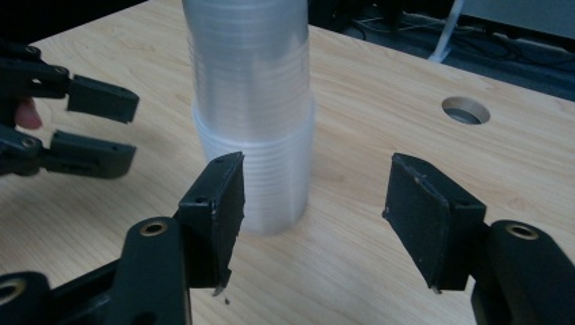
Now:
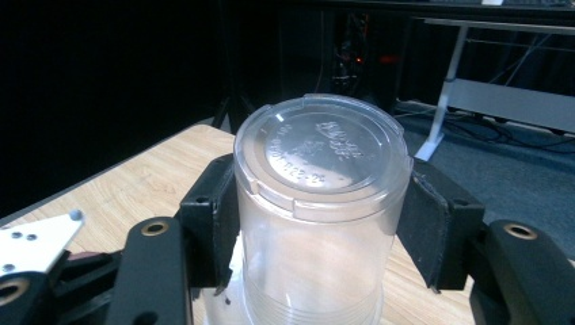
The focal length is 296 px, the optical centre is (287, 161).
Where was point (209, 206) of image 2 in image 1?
on the gripper
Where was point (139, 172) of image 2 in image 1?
[108, 31]
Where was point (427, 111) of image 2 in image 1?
[436, 25]
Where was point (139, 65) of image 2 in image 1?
out of view
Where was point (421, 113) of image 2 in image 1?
[428, 26]
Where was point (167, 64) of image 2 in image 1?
out of view
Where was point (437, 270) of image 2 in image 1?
on the gripper
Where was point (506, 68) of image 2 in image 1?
out of view
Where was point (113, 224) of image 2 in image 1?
hidden
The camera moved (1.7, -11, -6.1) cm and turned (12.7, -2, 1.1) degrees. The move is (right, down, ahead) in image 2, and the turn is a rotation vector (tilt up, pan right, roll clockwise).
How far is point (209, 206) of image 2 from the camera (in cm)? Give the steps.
In image 1: it moves with the camera, so can't triangulate
Depth by eye ≈ 6.9 cm
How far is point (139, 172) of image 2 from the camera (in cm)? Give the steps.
In image 1: (108, 31)
Lens distortion: small
With the camera's turn undone = (108, 31) rotated by (-12.7, 2, -1.1) degrees = (131, 108)
Disparity in y = 108 - 172 = -64 px
Pixels from centre = 108 - 161 = -53 px
Depth = (focal length × move down - pixels from centre × move ahead) / disparity = (296 × (-11) - (-53) × (-6.1)) / (-64) = (-3256 - 323.3) / (-64) = -3579.3 / (-64) = 55.9 cm
